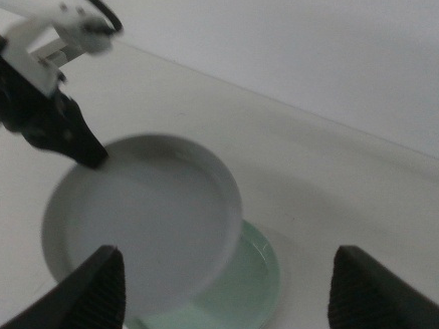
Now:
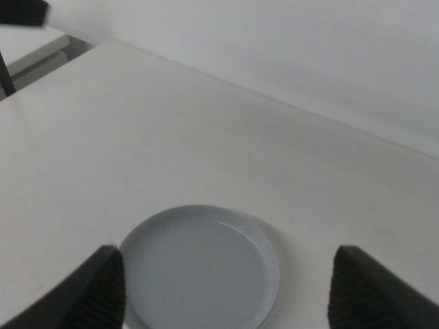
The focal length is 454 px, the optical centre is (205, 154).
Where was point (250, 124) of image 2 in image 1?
[250, 125]
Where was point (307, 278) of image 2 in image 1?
[308, 279]
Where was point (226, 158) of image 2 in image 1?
[226, 159]
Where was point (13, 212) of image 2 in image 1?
[13, 212]
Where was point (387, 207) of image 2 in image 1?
[387, 207]
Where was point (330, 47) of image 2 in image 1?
[330, 48]
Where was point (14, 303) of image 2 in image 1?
[14, 304]
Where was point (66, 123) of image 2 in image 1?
hidden
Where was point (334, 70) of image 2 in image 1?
[334, 71]
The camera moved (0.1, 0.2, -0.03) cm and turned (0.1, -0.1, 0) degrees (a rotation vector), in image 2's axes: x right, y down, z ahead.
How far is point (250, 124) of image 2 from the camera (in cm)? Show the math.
Match in image 1: (250, 125)
Lens distortion: small
Without the rotation = (250, 125) rotated by (-0.1, 0.1, 0) degrees = (251, 126)
Shift in y = 126 - 124 = 2 px, too small to triangulate
Estimated depth ~ 70.6 cm
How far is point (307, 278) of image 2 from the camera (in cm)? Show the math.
Match in image 1: (308, 279)
Lens distortion: small
Without the rotation = (308, 279) rotated by (-0.1, 0.1, 0) degrees = (309, 280)
Shift in x = 309 - 307 = 2 px, too small to triangulate
Estimated depth ~ 51.3 cm
